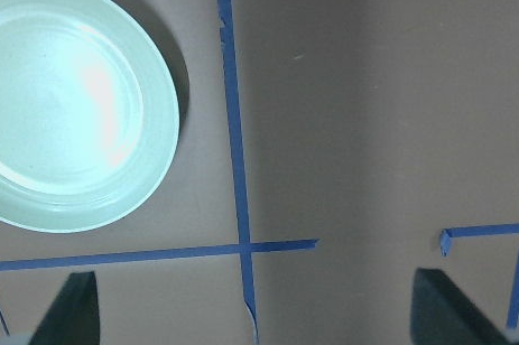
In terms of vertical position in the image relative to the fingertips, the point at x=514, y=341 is further down.
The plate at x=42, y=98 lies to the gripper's left.
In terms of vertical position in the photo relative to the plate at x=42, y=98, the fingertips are further down.
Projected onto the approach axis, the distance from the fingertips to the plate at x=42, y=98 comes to 9 inches.
